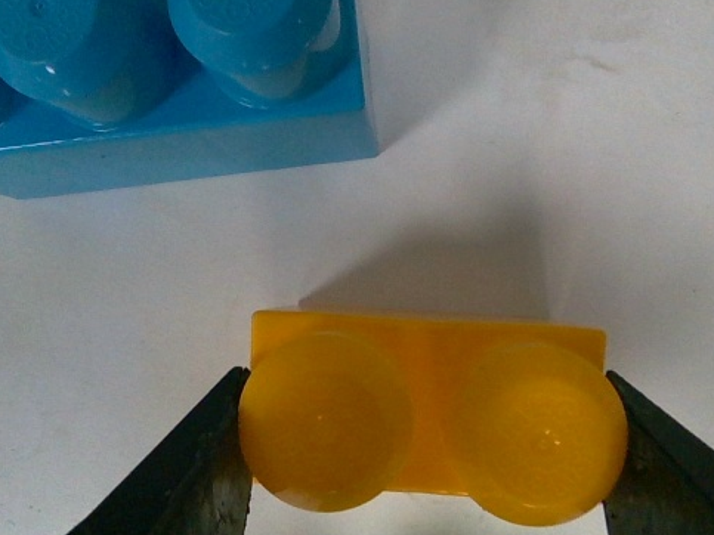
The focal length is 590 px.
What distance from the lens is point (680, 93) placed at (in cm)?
14.2

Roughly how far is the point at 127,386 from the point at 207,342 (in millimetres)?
24

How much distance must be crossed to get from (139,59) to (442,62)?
3.01 inches

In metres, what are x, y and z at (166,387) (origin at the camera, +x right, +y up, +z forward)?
(-0.048, -0.030, 0.148)

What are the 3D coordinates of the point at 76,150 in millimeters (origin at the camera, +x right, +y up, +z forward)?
(-55, 23, 116)

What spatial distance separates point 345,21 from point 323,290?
64 millimetres

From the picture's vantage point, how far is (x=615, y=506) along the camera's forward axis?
89mm

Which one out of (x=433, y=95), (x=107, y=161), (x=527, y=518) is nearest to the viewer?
(x=527, y=518)

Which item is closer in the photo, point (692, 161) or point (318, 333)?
point (318, 333)

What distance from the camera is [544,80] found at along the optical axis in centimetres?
14.5

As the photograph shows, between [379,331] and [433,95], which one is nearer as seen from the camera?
[379,331]

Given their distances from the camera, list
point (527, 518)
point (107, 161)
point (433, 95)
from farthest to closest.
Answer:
point (433, 95)
point (107, 161)
point (527, 518)

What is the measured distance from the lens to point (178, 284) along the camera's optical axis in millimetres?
149

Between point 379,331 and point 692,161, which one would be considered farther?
point 692,161

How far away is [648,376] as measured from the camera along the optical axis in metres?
0.138

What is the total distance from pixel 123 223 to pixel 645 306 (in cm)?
13.1

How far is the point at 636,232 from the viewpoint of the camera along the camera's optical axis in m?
0.140

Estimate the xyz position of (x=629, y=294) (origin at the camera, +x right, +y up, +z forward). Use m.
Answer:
(0.065, -0.007, 0.139)

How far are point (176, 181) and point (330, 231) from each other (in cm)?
4.1

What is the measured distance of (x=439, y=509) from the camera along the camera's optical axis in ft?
0.455

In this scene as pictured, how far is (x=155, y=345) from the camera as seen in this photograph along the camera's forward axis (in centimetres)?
14.9

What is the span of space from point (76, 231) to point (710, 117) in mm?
160

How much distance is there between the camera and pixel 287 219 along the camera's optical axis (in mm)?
147
